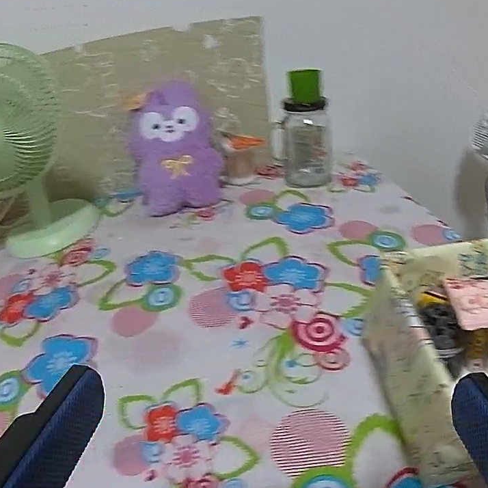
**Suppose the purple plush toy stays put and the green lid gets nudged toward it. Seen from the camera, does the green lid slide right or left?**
left

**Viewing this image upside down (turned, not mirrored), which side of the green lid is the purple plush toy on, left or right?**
right

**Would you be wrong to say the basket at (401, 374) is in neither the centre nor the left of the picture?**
no

